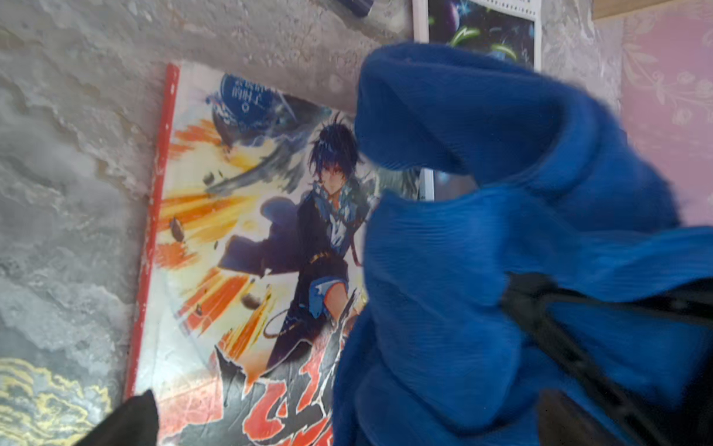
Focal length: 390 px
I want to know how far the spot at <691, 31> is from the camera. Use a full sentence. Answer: The estimated depth of the spot at <691, 31> from the camera is 58.8 cm.
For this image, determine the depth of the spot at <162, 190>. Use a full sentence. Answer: The spot at <162, 190> has a depth from the camera of 15.7 cm.
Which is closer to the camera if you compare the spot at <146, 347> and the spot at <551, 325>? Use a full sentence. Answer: Looking at the spot at <146, 347> and the spot at <551, 325>, what sits nearer the lens is the spot at <551, 325>.
